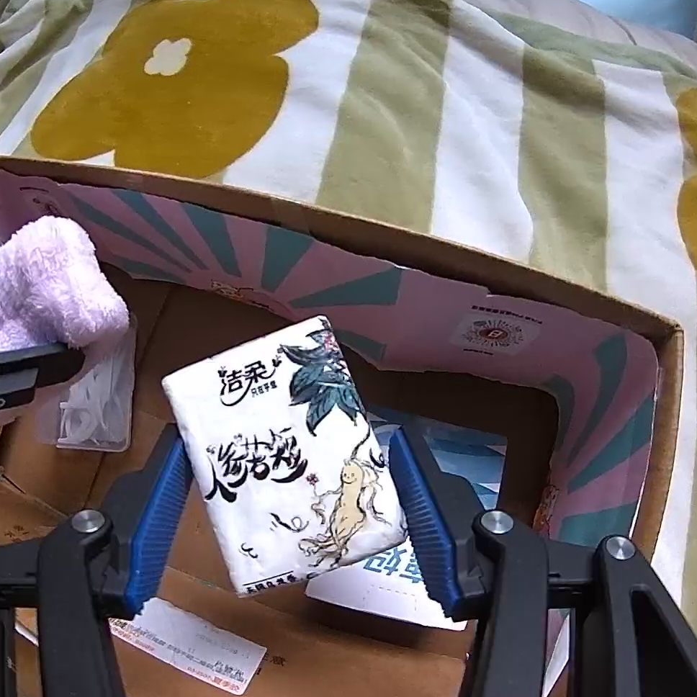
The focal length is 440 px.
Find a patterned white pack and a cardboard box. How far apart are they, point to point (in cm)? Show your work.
Patterned white pack: pixel (289, 464), depth ≈ 9.1 cm
Cardboard box: pixel (350, 689), depth ≈ 12.0 cm
Difference across the image ≈ 10.5 cm
Depth difference = 12.0 − 9.1 = 2.9 cm
Distance = √(difference across the image² + depth difference²) = √(10.5² + 2.9²) = 10.9 cm
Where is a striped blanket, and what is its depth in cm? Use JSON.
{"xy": [353, 88], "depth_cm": 28.2}
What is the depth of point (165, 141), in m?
0.293
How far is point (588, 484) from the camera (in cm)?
13.1
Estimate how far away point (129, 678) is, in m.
0.100
